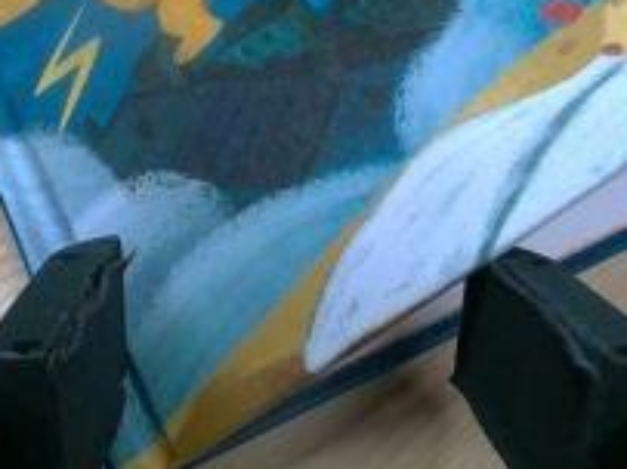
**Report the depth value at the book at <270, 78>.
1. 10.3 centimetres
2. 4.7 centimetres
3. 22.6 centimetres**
1. 10.3 centimetres

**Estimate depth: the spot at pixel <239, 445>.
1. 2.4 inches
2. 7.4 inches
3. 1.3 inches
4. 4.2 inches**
4. 4.2 inches

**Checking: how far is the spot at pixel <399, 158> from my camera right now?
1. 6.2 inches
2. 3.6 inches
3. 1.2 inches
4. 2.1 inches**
2. 3.6 inches

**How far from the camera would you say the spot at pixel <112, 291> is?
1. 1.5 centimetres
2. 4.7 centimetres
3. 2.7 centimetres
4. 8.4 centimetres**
4. 8.4 centimetres

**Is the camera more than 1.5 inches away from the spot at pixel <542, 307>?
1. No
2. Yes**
2. Yes

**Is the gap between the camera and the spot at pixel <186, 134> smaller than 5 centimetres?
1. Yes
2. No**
2. No

